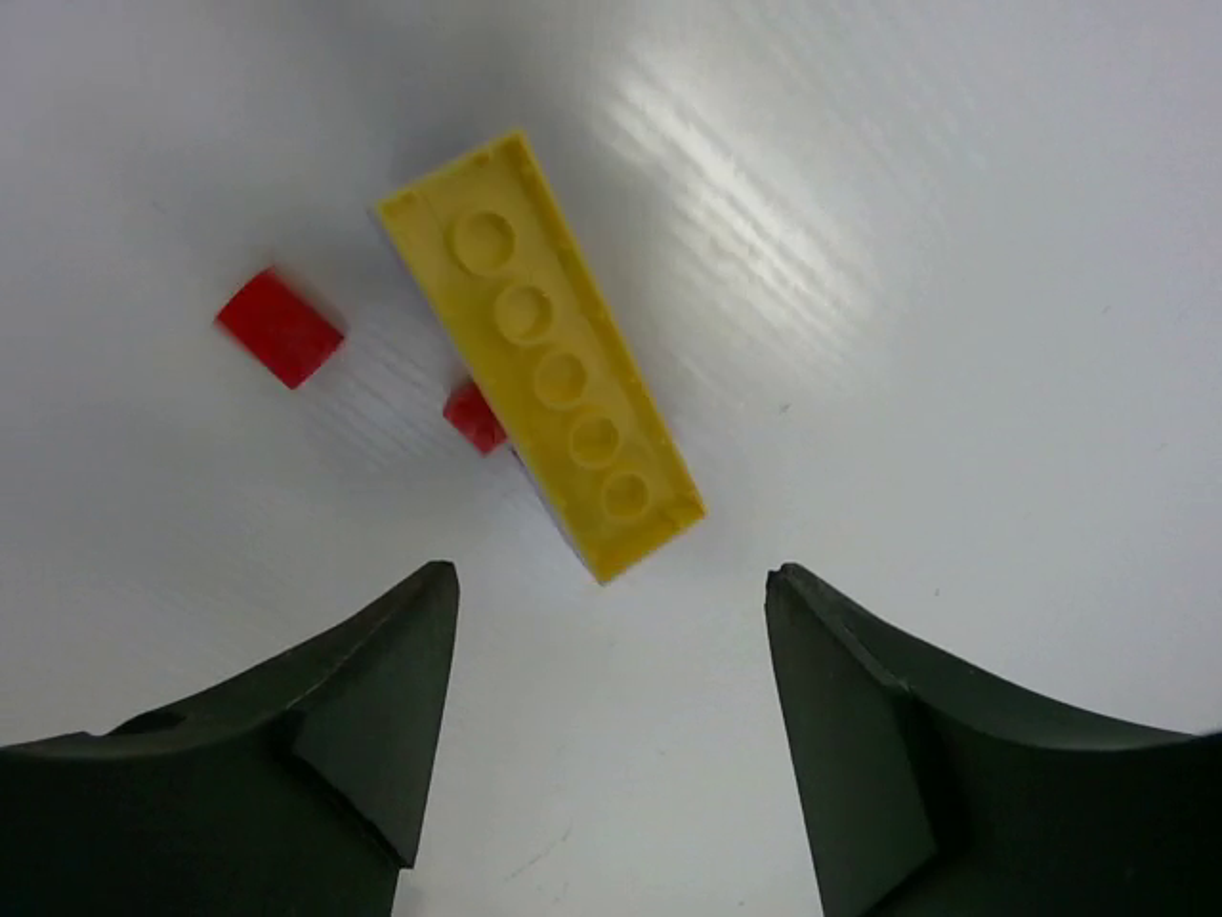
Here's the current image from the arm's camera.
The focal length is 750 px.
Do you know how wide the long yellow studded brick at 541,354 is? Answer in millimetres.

Around 31 millimetres, I'd say.

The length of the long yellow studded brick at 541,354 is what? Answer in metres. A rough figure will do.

Roughly 0.09 metres.

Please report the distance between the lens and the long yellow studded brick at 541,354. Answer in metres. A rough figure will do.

Estimated at 0.16 metres.

